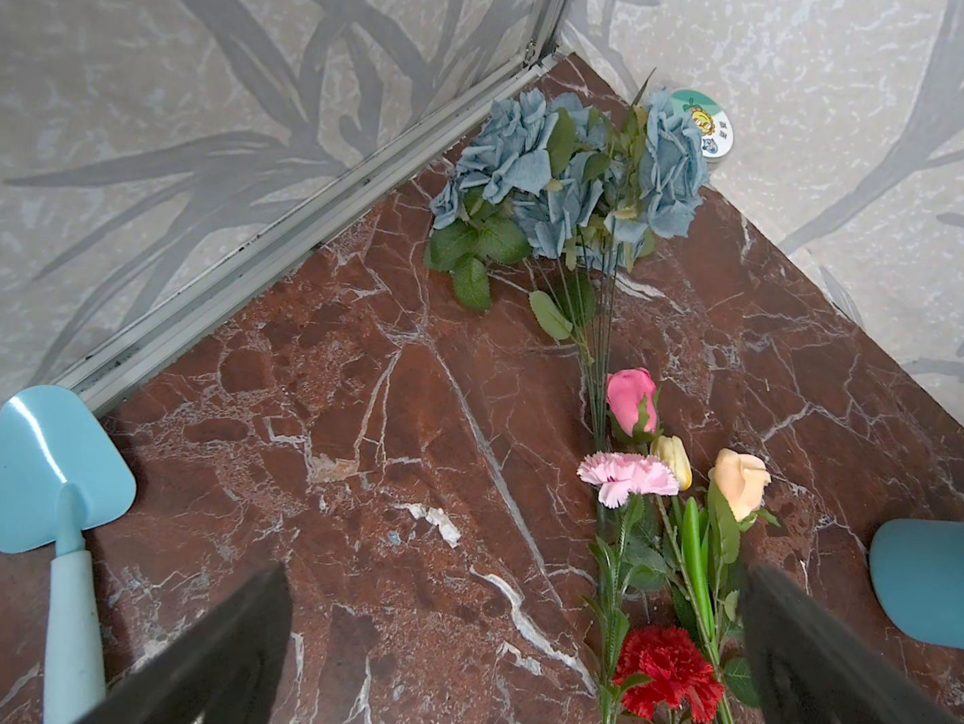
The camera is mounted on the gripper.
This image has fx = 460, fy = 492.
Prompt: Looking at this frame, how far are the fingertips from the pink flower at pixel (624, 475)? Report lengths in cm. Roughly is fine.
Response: 25 cm

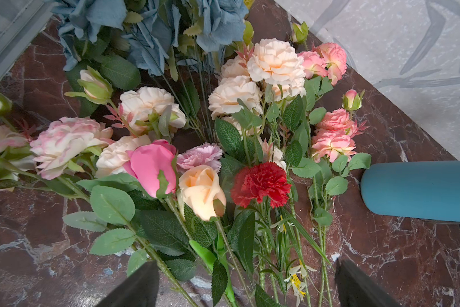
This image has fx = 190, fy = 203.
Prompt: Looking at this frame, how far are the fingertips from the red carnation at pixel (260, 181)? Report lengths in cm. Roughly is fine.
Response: 13 cm

